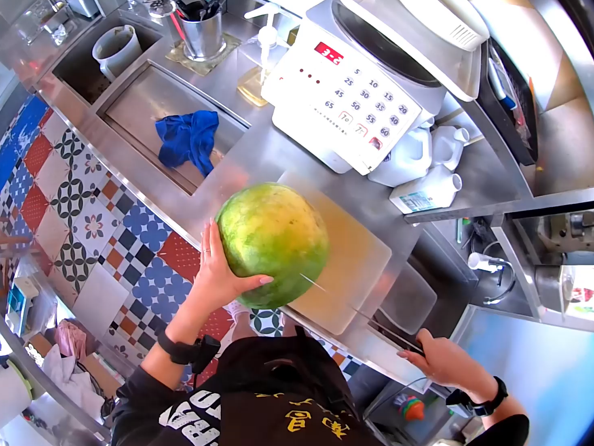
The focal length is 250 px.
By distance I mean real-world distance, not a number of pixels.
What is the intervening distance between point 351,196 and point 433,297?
0.61 m

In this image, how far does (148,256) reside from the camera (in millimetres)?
1298

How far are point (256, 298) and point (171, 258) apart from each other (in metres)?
1.12

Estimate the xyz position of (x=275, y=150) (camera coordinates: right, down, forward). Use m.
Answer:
(-0.068, -0.237, 0.787)

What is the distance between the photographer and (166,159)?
0.60m

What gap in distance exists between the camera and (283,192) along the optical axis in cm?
43.2

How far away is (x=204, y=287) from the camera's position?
1.093 feet

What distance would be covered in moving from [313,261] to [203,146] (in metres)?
0.43

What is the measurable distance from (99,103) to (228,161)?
0.50m

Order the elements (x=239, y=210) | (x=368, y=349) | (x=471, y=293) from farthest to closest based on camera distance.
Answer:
1. (x=471, y=293)
2. (x=368, y=349)
3. (x=239, y=210)

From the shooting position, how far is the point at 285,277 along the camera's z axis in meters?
0.39

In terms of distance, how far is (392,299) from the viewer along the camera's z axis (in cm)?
92.0

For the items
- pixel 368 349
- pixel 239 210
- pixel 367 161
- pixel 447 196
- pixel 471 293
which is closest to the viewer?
pixel 367 161

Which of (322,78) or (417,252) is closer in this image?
(322,78)

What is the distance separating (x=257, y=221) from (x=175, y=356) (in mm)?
247

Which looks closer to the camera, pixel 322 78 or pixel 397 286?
pixel 322 78

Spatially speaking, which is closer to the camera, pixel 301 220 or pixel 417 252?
pixel 301 220

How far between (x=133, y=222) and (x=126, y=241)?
0.14 meters

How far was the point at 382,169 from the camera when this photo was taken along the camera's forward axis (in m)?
0.61

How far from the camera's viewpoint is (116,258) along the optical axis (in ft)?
4.07

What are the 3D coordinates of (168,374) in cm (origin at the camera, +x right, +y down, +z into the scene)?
(-18.7, 23.3, 28.7)

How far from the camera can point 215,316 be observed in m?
1.38

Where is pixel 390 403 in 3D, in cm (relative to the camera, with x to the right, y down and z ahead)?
(72.8, 131.6, 138.0)
